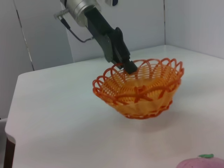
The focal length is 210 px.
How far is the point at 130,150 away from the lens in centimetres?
30.1

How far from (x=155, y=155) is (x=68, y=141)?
13.8cm

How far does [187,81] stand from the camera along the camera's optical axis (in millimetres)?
505

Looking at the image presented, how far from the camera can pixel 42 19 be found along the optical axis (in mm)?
1005

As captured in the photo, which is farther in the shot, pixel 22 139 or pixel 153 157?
pixel 22 139

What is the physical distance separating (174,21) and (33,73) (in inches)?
21.42

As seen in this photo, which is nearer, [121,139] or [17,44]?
[121,139]

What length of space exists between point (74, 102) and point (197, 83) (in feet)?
0.934

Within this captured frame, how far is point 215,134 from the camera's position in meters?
0.310

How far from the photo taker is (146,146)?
0.305 meters

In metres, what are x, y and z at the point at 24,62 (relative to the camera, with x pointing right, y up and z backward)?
(-0.449, 0.112, -1.067)

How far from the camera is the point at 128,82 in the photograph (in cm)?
40.6

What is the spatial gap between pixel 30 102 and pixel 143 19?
1.764 ft

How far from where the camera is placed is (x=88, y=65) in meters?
0.751

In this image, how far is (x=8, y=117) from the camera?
444 mm

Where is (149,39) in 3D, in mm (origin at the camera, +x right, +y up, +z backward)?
(145, 182, -867)

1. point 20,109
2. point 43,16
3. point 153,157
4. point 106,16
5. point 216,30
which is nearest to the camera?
point 153,157
